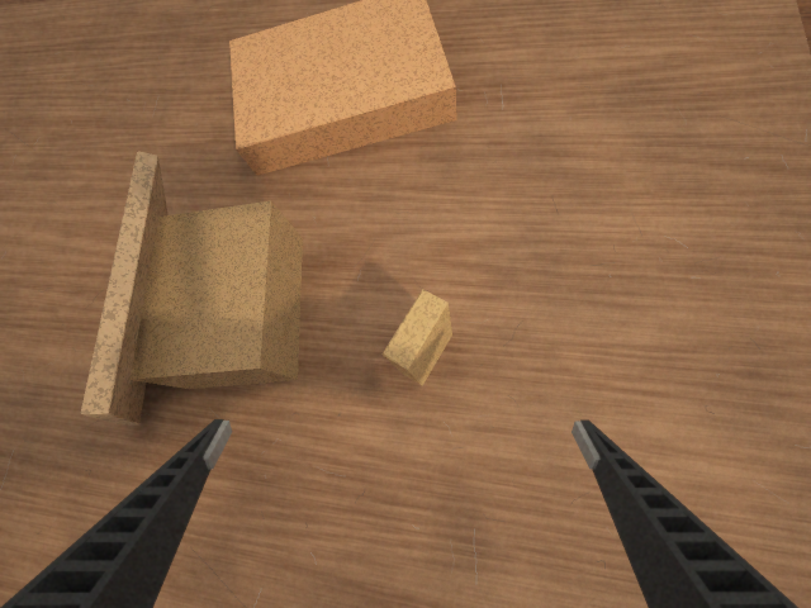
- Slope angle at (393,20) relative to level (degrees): 0 deg
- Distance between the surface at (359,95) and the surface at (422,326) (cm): 19 cm
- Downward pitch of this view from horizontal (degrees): 69 deg
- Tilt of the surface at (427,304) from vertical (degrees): 90 deg
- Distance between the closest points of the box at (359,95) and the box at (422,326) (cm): 16 cm
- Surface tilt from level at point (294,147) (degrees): 90 deg
